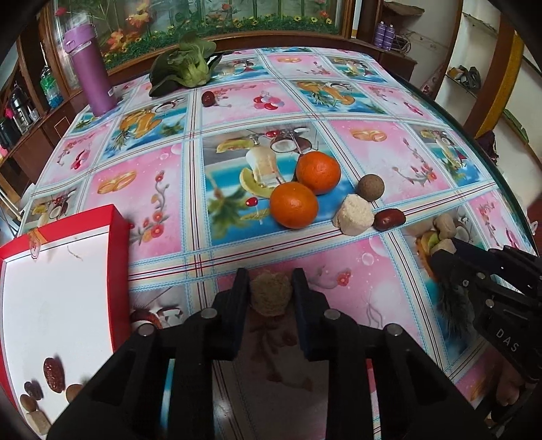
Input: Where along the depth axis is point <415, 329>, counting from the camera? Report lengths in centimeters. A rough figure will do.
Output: 10 cm
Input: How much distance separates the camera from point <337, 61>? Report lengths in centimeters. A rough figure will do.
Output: 37 cm
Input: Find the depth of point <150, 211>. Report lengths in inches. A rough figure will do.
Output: 6 in
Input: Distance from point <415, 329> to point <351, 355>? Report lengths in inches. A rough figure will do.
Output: 4 in
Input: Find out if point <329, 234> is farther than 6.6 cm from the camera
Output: Yes
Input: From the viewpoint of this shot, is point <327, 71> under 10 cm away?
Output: No
